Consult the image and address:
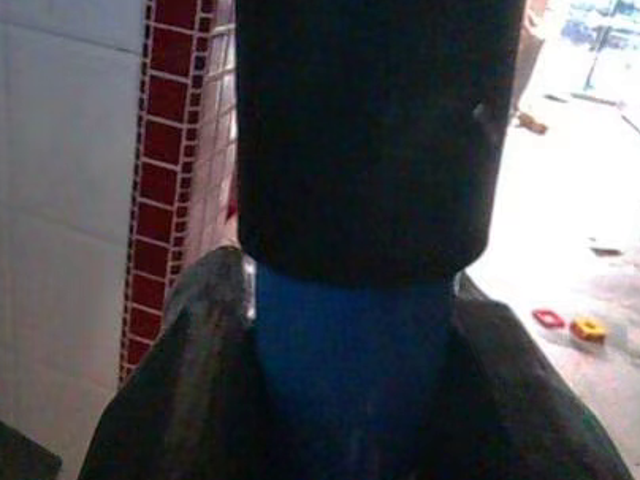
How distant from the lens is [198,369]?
2.43 inches

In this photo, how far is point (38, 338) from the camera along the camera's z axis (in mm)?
895

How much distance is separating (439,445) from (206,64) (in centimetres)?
65.6

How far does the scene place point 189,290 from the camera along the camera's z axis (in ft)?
0.24

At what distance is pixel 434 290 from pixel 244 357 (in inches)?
0.81

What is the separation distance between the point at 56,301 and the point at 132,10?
1.350 feet

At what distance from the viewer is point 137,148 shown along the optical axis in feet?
2.41

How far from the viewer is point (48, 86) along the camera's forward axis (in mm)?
736

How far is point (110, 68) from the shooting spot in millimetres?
707

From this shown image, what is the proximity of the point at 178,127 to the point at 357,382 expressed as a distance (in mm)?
675

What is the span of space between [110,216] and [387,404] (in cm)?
76.7

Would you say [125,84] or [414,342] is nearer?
[414,342]

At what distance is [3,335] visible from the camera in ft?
2.99

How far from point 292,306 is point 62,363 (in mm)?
932

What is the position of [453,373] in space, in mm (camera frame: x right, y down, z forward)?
(14, 14, 71)

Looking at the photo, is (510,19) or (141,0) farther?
(141,0)

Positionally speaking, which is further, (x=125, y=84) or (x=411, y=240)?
(x=125, y=84)

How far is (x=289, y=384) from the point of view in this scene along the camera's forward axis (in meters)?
0.07

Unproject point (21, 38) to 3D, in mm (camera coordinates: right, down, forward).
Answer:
(-344, -233, 721)

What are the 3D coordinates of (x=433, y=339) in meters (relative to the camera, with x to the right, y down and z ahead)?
(0.011, 0.010, 0.067)

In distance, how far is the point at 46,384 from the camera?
0.93 meters
